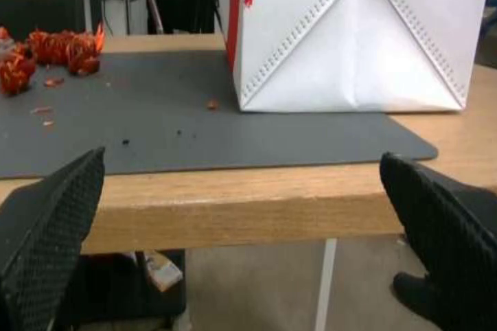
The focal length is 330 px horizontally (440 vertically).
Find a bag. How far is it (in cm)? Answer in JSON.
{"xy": [362, 0], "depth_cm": 26.7}
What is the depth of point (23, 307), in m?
0.072
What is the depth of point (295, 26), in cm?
27.0
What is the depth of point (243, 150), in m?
0.221
